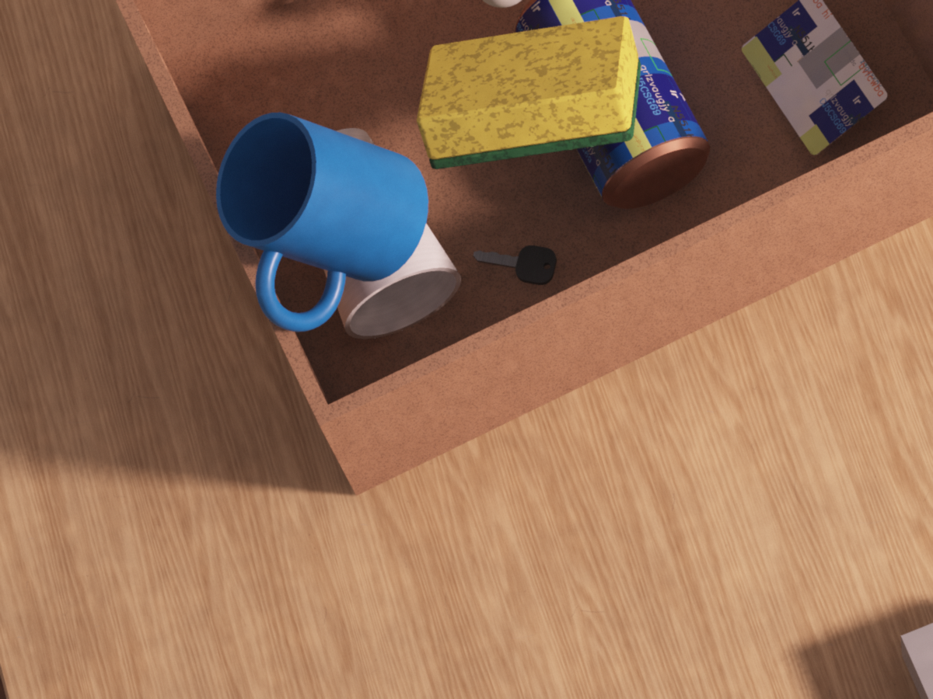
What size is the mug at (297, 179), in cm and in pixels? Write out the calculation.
True size ≈ 10.9 cm
Opposite edges: (254, 119), (370, 281)
Apparent size = √((370 − 254)² + (281 − 119)²) = 199 px
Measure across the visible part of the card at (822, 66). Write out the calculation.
True size ≈ 5.4 cm
Opposite edges: (775, 99), (854, 45)
Apparent size = √((854 − 775)² + (99 − 45)²) = 96 px
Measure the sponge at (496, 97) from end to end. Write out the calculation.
True size ≈ 12.2 cm
Opposite edges: (418, 110), (639, 76)
Apparent size = √((639 − 418)² + (110 − 76)²) = 224 px
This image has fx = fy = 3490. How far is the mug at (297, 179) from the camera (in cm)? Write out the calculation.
Distance = focal length × true size ÷ apparent size = 3490 × 10.9 ÷ 199 = 191.2 cm
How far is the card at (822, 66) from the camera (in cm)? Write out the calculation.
Distance = focal length × true size ÷ apparent size = 3490 × 5.4 ÷ 96 = 196.3 cm
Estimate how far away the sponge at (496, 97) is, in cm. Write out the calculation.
Distance = focal length × true size ÷ apparent size = 3490 × 12.2 ÷ 224 = 190.1 cm
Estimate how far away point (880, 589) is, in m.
1.870
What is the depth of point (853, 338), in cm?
192.0
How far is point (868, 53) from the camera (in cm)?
197.4
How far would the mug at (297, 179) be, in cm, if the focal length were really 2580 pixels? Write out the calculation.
Distance = focal length × true size ÷ apparent size = 2580 × 10.9 ÷ 199 = 141.3 cm
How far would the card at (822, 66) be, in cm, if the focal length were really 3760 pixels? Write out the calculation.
Distance = focal length × true size ÷ apparent size = 3760 × 5.4 ÷ 96 = 211.5 cm
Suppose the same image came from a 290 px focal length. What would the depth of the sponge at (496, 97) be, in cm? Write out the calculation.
Distance = focal length × true size ÷ apparent size = 290 × 12.2 ÷ 224 = 15.8 cm
